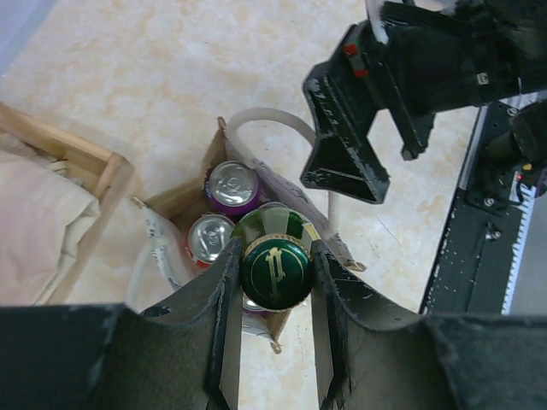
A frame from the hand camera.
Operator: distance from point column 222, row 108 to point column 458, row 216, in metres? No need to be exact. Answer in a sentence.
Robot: It comes to 0.41 m.
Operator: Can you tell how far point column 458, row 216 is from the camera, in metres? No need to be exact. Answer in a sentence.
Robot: Its depth is about 0.53 m.
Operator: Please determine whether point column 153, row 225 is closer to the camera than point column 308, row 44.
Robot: yes
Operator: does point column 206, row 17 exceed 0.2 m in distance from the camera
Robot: yes
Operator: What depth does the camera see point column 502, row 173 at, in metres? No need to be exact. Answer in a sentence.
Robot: The depth is 0.55 m.
